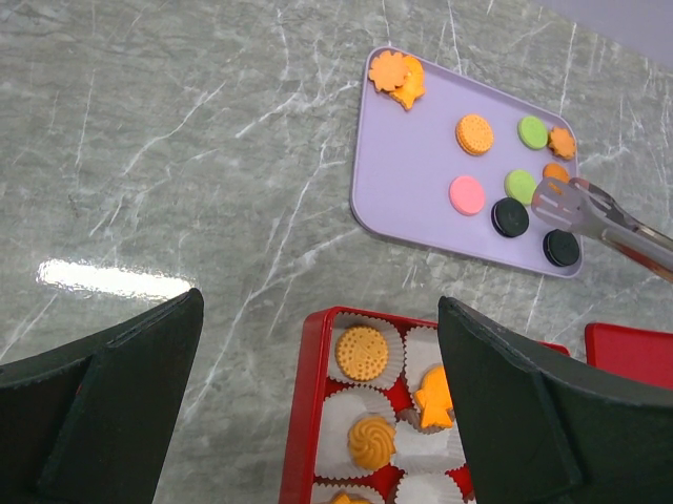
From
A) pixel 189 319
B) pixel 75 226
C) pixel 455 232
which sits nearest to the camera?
pixel 189 319

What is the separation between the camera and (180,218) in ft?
1.131

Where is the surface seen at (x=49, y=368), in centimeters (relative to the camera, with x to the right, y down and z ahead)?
(-5.5, 2.2, 7.8)

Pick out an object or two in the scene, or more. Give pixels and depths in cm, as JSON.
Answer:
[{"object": "red box", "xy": [306, 421], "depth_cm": 30.6}, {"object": "lavender tray", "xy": [410, 179], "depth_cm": 43.9}]

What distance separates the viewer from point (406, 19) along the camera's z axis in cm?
49.2

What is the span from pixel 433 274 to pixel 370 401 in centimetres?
14.7

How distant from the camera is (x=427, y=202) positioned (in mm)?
440

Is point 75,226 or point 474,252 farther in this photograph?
point 474,252

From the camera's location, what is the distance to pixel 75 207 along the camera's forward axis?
0.317m

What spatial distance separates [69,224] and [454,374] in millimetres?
311

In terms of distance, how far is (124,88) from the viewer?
351 mm

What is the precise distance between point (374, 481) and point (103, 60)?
0.426 meters

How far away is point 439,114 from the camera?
18.61 inches

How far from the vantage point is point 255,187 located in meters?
0.375

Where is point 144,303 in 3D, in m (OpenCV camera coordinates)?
(-0.149, 0.039, 0.321)

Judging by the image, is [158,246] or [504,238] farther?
[504,238]

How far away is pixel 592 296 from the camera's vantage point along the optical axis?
0.505 metres

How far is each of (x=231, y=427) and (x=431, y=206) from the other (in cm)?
29.0
